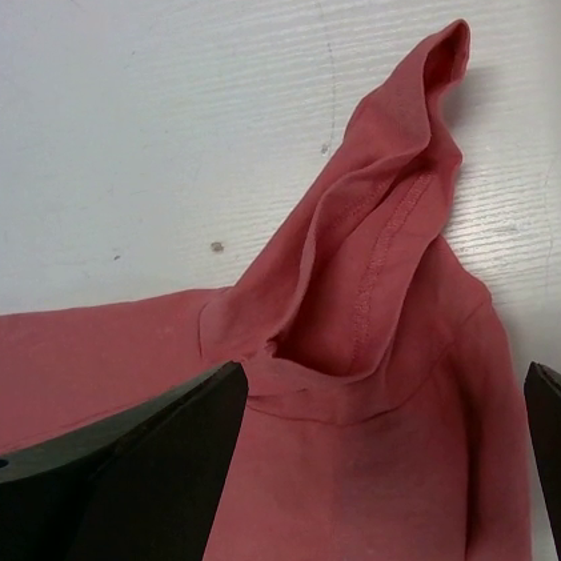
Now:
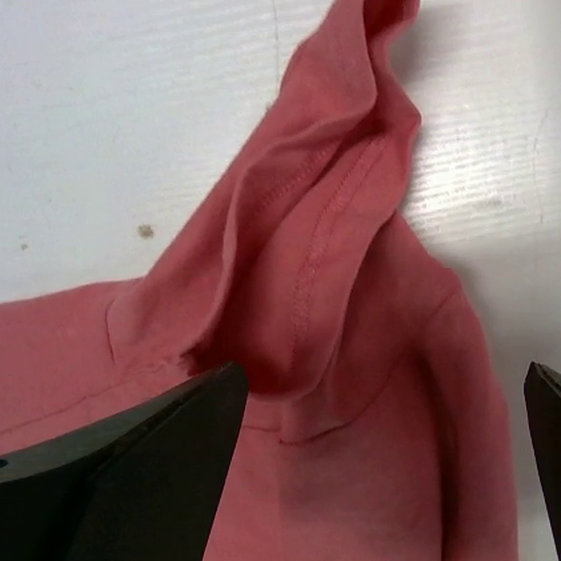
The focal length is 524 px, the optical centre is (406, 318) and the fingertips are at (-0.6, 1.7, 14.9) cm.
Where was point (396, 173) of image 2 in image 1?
[440, 201]
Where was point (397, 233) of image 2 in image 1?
[440, 251]
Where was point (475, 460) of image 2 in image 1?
[496, 450]
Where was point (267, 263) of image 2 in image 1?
[334, 273]
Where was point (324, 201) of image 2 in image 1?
[382, 223]
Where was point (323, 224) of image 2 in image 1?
[381, 241]
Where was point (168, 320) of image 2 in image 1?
[249, 323]
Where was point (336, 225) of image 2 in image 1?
[392, 242]
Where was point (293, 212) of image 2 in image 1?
[356, 232]
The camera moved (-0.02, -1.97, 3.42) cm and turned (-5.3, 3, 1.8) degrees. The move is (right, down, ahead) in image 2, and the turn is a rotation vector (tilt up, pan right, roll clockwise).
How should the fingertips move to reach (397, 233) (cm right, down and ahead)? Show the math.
Same point in image 1: (440, 251)
Lens distortion: small
With the camera's turn undone = (440, 251) rotated by (5.3, -3, -1.8) degrees = (410, 201)
Shift in y = 201 - 233 = -32 px
Pixels from centre = 201 - 318 = -117 px
Depth = (focal length * move down - pixels from centre * move ahead) / shift = (524 * (-1.97) - (-117) * 3.42) / (-32) = (-1032.28 - (-400.14)) / (-32) = -632.14 / (-32) = 19.8 cm
Right of the camera = (x - centre x) * depth / focal length = (397 - 406) * 19.8 / 524 = -0.3 cm
Down from the camera = (y - centre y) * depth / focal length = (233 - 318) * 19.8 / 524 = -3.2 cm
From the fingertips = (right, down, depth) - fingertips = (-0.3, -3.2, 19.8) - (-0.6, 1.7, 14.9) = (0.3, -4.9, 4.9) cm
If I closed now, would that point be between the fingertips? no
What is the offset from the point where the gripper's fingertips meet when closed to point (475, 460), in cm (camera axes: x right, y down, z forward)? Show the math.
Same point in image 1: (496, 450)
Lens distortion: small
With the camera's turn undone = (496, 450) rotated by (5.3, -3, -1.8) degrees = (470, 396)
Shift in y = 396 - 460 = -64 px
Pixels from centre = 396 - 318 = 78 px
Depth = (focal length * move down - pixels from centre * move ahead) / shift = (524 * (-1.97) - 78 * 3.42) / (-64) = (-1032.28 - 266.76) / (-64) = -1299.04 / (-64) = 20.3 cm
Right of the camera = (x - centre x) * depth / focal length = (475 - 406) * 20.3 / 524 = 2.7 cm
Down from the camera = (y - centre y) * depth / focal length = (460 - 318) * 20.3 / 524 = 5.5 cm
From the fingertips = (right, down, depth) - fingertips = (2.7, 5.5, 20.3) - (-0.6, 1.7, 14.9) = (3.3, 3.8, 5.4) cm
If I closed now, would that point be between the fingertips? no
